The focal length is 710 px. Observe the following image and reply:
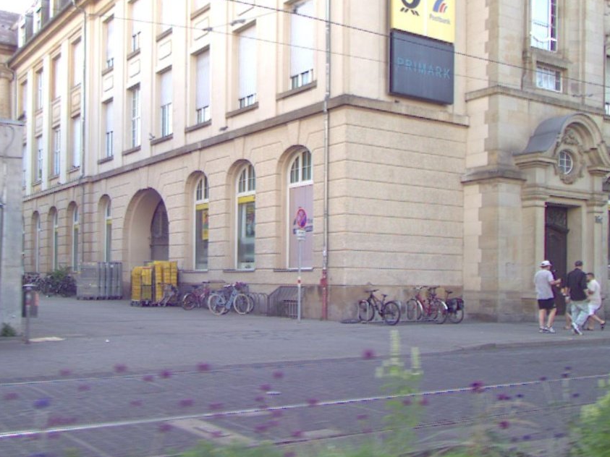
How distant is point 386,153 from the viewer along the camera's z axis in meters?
24.3

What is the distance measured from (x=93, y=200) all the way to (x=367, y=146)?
2076cm

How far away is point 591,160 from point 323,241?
35.9ft

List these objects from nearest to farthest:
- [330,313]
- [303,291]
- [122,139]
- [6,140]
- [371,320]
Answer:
[6,140], [371,320], [330,313], [303,291], [122,139]

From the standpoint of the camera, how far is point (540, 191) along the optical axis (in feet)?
87.0

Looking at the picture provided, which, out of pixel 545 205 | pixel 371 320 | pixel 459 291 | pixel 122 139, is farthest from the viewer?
pixel 122 139

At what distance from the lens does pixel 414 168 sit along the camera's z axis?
25.2 meters

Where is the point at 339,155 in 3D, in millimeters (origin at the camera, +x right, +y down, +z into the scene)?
(1021, -2214, 23157)

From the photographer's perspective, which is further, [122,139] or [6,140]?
[122,139]

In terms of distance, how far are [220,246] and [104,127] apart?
14.9 m

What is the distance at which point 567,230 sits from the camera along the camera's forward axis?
28143mm

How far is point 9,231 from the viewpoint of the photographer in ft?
50.1

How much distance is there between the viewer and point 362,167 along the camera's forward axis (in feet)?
77.5

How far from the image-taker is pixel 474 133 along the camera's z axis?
1036 inches

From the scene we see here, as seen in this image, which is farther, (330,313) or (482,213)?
(482,213)

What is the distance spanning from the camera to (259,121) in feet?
87.0

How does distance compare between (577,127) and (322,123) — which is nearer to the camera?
(322,123)

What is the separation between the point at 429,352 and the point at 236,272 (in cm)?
1543

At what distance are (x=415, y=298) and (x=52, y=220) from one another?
2941cm

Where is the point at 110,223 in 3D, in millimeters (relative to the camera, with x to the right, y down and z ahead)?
(-10447, -264, 37246)

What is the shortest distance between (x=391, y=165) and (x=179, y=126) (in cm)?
1123

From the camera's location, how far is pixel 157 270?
29.5m

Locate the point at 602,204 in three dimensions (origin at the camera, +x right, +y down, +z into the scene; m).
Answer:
(11.19, -0.81, 29.36)
